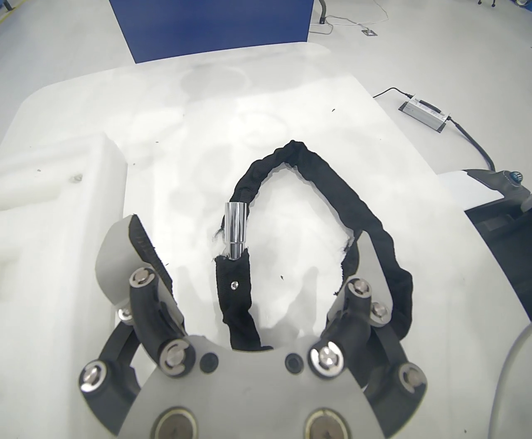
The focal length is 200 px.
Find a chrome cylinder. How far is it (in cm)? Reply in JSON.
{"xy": [235, 209], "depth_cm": 17.2}
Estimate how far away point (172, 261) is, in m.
0.195
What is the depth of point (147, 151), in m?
0.262
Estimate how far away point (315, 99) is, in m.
0.307
